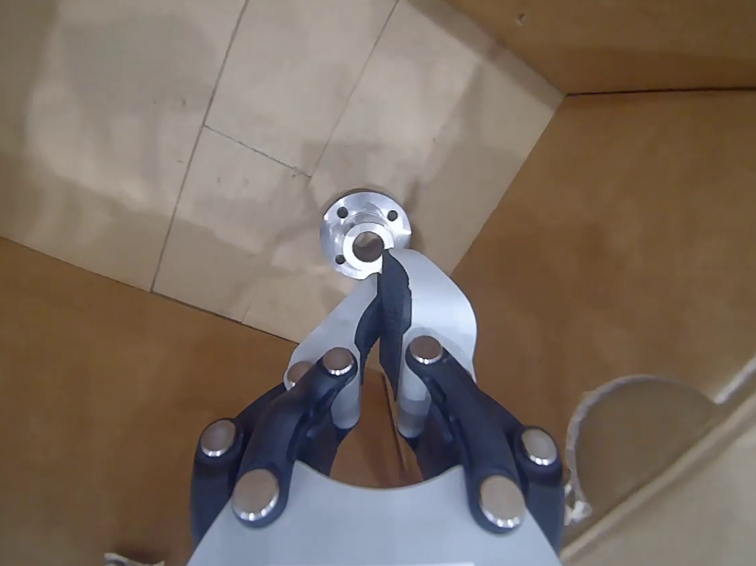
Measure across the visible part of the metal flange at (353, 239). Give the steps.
Real size ≈ 5.2 cm
Endpoints: (331, 260), (395, 202)
Apparent size = sqrt((395 - 331)^2 + (260 - 202)^2) = 86 px
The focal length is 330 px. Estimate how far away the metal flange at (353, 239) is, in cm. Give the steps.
Distance = focal length * real size / apparent size = 330 * 5.2 / 86 = 20.0 cm
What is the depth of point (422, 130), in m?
0.182
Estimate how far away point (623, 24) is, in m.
0.104
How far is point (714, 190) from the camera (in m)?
0.097
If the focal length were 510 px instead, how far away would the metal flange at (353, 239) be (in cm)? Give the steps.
Distance = focal length * real size / apparent size = 510 * 5.2 / 86 = 30.8 cm
